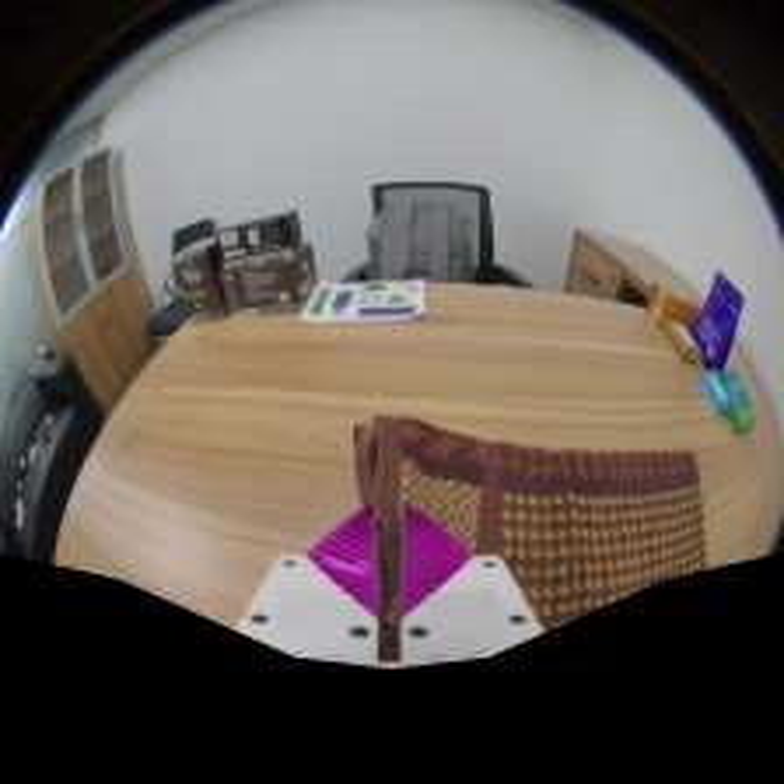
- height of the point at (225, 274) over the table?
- 0.09 m.
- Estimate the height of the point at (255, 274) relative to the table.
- 0.08 m.
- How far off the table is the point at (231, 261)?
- 0.11 m.
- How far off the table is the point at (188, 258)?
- 0.14 m.
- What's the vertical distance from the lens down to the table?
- 0.23 m.
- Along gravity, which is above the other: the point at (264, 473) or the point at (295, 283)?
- The point at (295, 283).
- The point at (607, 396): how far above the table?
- 0.00 m.
